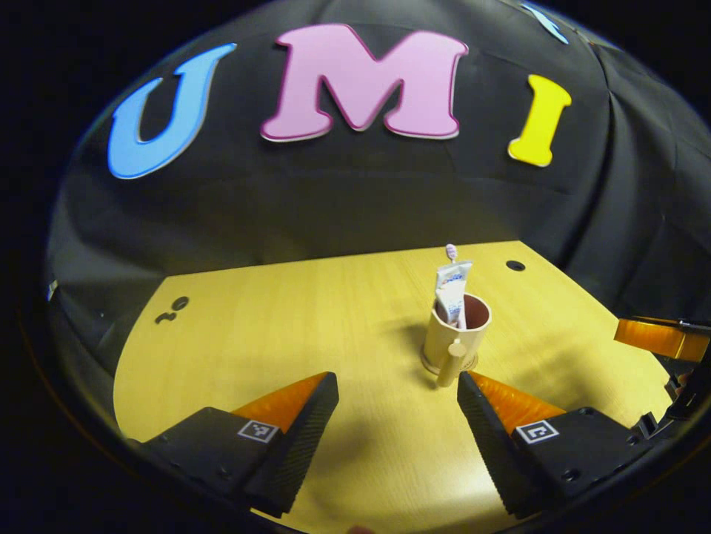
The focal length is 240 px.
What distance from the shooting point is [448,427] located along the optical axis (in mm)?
220

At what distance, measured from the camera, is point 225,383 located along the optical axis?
292 millimetres

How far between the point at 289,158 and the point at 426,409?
48.1 centimetres

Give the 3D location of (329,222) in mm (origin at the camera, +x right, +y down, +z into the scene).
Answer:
(-55, -100, 469)

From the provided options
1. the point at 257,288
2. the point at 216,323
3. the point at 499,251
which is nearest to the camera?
the point at 216,323

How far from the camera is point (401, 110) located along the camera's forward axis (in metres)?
0.309

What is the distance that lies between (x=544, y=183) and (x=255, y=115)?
2.096 feet

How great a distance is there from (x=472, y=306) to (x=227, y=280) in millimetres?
542

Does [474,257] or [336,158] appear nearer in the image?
[336,158]

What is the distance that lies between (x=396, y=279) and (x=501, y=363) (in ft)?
0.959

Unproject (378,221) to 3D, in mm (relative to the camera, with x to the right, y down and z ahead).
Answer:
(46, -106, 478)

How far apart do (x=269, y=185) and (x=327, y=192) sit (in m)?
0.109

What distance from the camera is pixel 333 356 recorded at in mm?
345

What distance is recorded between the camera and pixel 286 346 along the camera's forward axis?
14.30 inches

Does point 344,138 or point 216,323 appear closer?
point 344,138

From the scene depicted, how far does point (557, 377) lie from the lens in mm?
240

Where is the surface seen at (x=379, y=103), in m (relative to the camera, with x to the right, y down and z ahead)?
(0.022, -0.301, 0.298)

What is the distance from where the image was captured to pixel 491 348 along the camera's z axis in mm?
325

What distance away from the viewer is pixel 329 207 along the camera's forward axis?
441 mm

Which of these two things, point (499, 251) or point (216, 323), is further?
point (499, 251)

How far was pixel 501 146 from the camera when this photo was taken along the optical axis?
1.159 ft

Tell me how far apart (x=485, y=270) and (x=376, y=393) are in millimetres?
420

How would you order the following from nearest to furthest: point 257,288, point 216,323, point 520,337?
point 520,337
point 216,323
point 257,288
